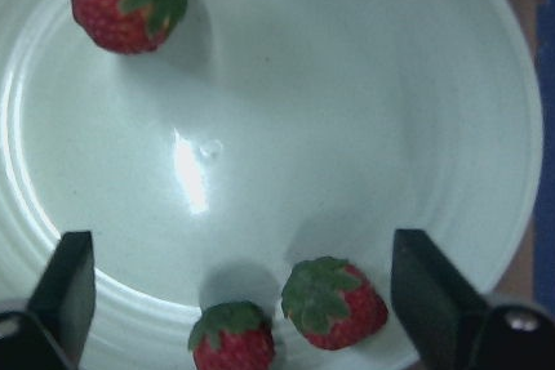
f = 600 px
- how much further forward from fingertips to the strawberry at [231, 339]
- 4.5 cm.
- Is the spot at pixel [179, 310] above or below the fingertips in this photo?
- Below.
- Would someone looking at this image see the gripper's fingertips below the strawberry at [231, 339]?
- No.
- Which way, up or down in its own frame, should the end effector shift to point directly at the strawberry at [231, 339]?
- Down.
